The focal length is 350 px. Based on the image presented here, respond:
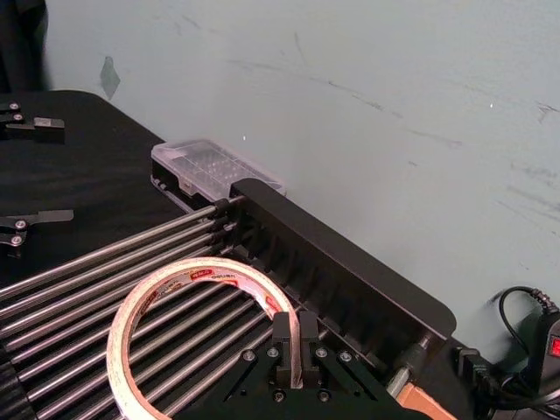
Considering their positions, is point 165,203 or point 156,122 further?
point 156,122

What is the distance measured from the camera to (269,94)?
1.309 ft

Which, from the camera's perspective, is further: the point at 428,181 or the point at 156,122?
the point at 156,122

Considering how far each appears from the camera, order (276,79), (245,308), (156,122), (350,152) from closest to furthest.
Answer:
(245,308), (350,152), (276,79), (156,122)

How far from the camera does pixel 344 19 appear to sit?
314 mm

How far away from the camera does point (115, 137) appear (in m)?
0.543

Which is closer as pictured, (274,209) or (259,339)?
(259,339)

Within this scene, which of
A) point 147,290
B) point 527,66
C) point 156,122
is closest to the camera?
point 147,290

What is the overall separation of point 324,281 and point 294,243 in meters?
0.040

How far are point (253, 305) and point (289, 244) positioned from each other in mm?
66

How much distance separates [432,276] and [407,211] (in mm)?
70

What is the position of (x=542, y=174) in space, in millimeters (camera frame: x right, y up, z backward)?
(191, 30, -250)

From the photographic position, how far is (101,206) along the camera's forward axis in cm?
39.7

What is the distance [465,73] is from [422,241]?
0.151 metres

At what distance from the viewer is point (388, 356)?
0.262m

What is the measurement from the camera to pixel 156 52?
1.700ft

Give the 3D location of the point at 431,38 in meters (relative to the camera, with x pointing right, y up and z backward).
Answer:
(0.119, 0.140, -0.271)

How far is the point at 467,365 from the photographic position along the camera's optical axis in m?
0.292

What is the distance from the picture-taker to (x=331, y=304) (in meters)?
0.292

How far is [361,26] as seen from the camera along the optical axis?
1.001 feet

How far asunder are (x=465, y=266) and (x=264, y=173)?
0.249m

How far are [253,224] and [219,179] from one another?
0.097 metres

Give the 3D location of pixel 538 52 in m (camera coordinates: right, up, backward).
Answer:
(0.174, 0.111, -0.232)
